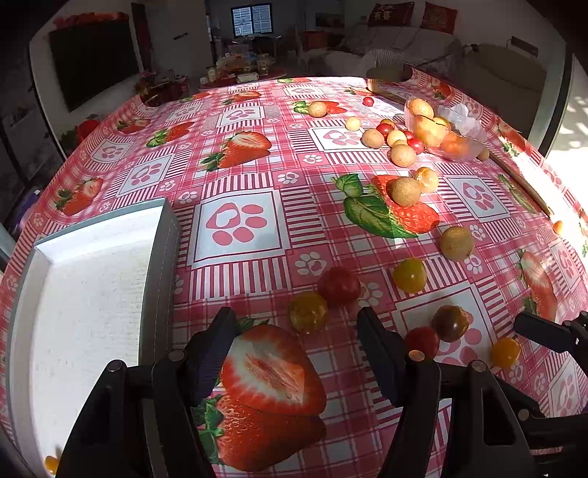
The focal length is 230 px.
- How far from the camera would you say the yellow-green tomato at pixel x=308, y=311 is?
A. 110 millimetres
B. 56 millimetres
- A
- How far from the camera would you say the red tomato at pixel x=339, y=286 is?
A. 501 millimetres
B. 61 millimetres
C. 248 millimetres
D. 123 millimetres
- D
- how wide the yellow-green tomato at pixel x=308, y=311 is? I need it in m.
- 0.020 metres
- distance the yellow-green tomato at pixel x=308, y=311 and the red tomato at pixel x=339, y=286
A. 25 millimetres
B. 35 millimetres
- A
